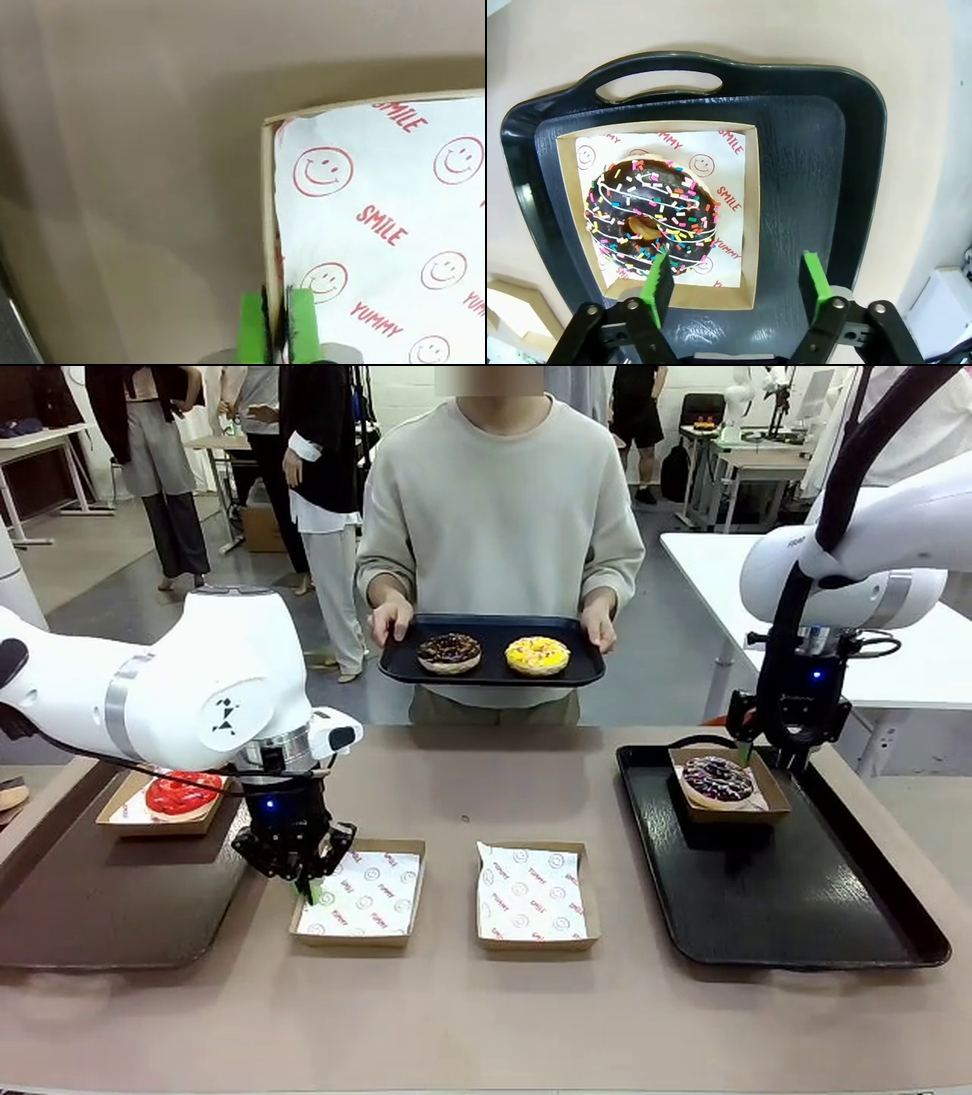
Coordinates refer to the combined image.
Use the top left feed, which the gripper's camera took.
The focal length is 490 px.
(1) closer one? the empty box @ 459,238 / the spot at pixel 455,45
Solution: the spot at pixel 455,45
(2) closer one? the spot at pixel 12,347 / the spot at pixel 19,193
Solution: the spot at pixel 19,193
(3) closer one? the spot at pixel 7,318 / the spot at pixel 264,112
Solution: the spot at pixel 264,112
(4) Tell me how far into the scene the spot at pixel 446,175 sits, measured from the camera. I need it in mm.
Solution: 146 mm
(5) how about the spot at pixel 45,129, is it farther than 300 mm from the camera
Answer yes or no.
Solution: no
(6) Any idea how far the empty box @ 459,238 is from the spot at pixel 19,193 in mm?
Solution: 150 mm
